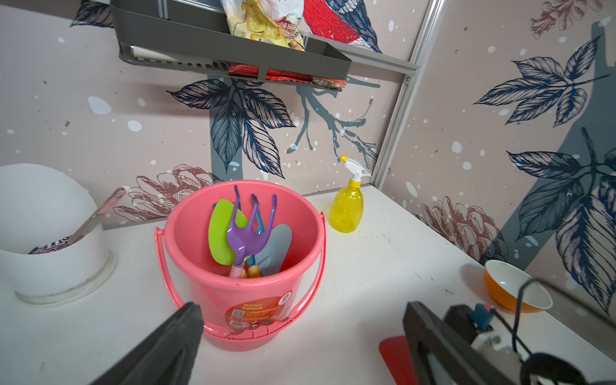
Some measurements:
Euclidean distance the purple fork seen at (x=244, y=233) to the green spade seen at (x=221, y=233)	1.6 inches.
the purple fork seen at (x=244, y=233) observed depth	13.5 inches.
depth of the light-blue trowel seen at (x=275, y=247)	15.5 inches.
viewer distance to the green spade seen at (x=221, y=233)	13.7 inches.
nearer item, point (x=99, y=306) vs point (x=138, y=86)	Point (x=99, y=306).
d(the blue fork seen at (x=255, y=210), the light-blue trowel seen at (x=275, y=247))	3.4 inches.
